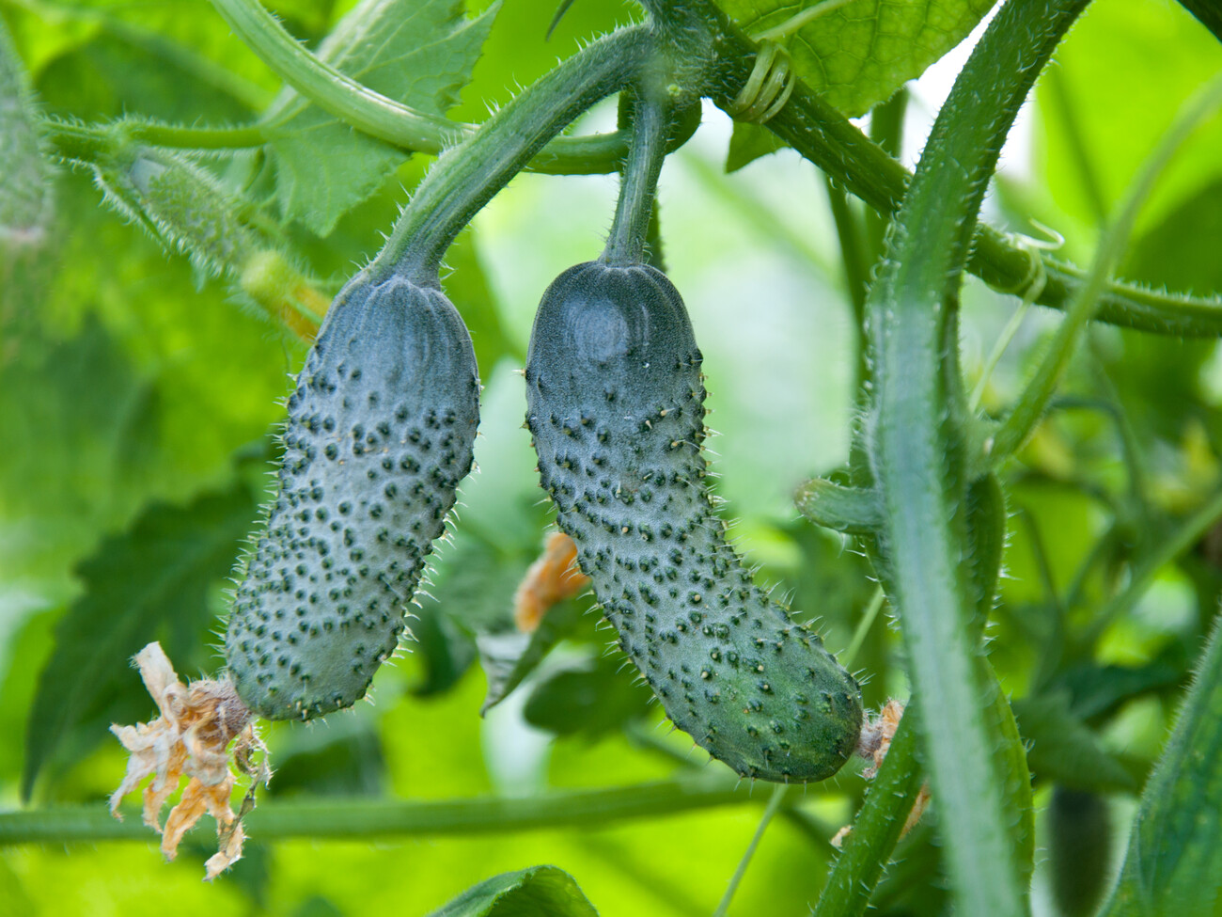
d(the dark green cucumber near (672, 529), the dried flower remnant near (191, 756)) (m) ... 0.09
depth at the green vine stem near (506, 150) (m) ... 0.28
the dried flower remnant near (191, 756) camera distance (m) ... 0.29
